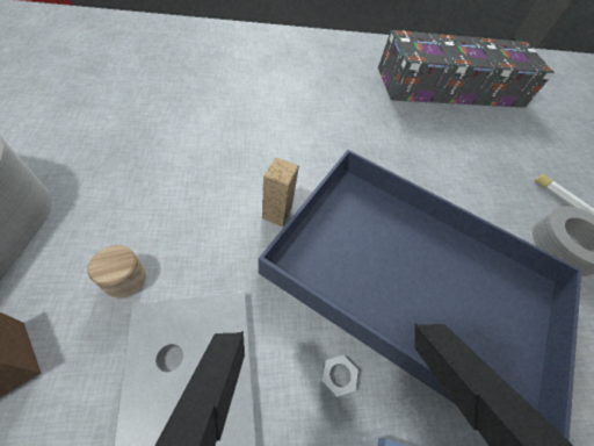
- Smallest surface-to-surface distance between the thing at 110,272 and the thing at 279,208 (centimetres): 8.8
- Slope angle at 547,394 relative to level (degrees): 90
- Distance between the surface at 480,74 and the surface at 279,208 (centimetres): 27.8
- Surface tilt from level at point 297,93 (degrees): 0
